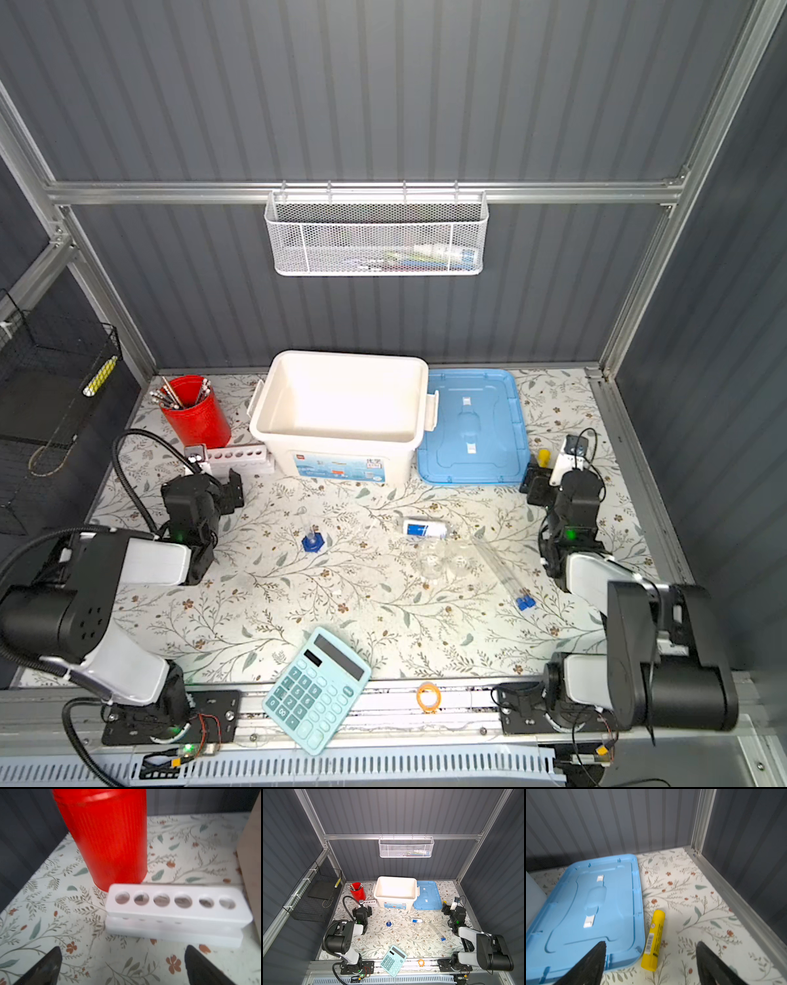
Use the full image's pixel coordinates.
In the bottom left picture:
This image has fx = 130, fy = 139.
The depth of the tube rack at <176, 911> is 130 mm.
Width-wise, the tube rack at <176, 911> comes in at 64 mm.
